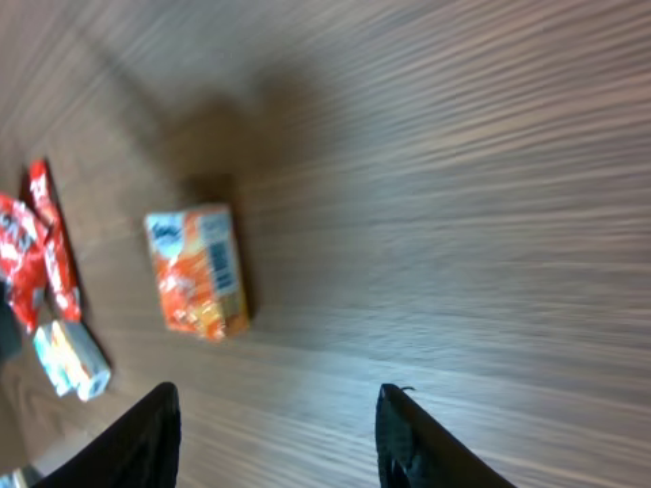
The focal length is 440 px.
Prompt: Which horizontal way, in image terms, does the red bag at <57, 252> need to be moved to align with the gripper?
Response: right

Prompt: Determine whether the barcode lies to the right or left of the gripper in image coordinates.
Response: left

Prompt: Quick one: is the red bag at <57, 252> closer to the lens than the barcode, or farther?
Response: farther

